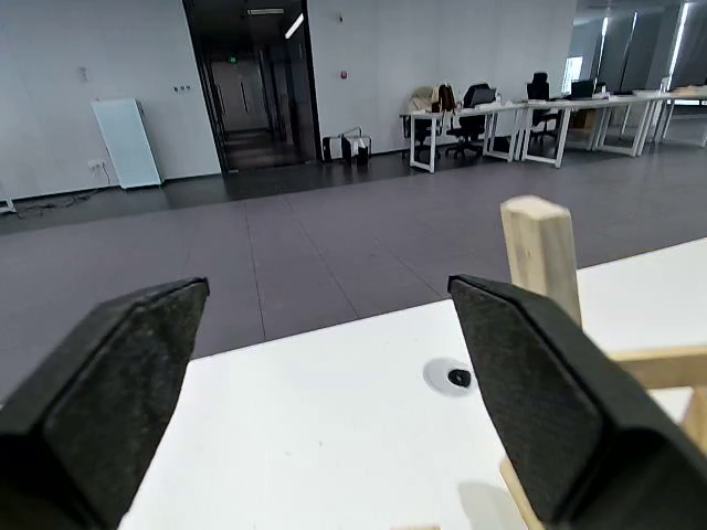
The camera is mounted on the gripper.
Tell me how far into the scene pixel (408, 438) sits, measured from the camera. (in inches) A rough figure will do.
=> 13 in.
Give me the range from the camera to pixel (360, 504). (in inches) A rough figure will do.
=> 11 in.
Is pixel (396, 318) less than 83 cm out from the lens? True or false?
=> True.
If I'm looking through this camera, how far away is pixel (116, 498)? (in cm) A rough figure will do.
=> 6 cm.
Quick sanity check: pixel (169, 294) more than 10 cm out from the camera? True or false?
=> False.
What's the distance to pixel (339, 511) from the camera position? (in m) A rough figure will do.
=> 0.27 m.
